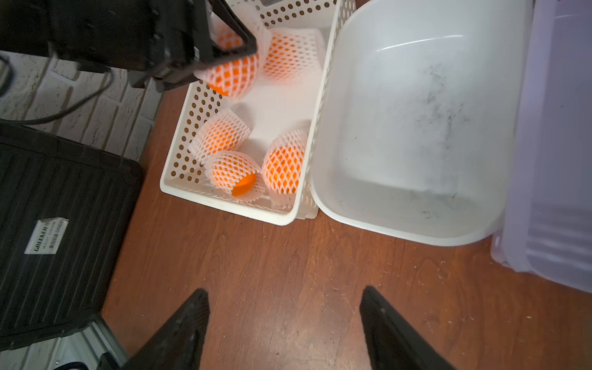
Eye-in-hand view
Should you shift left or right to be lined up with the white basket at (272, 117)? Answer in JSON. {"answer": "left"}
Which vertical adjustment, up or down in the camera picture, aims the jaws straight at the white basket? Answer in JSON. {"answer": "up"}
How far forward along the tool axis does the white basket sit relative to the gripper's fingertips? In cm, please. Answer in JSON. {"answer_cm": 29.8}
